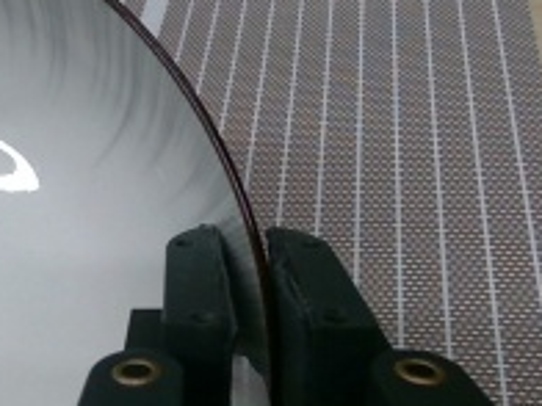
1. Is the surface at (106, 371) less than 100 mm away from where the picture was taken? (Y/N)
Y
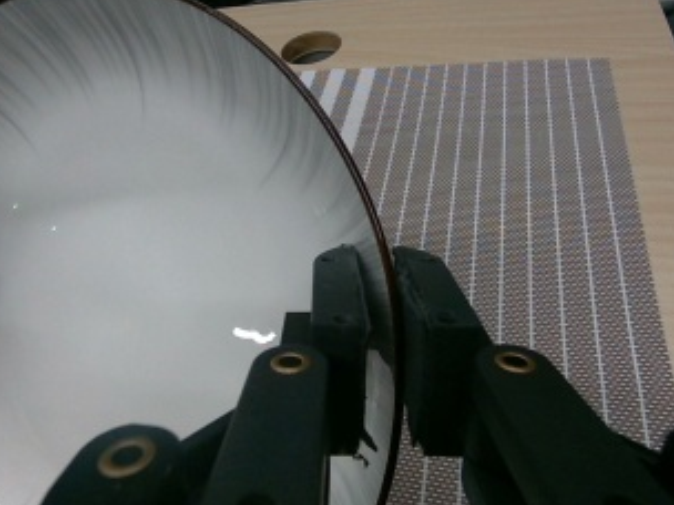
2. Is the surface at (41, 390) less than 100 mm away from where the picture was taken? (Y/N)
N
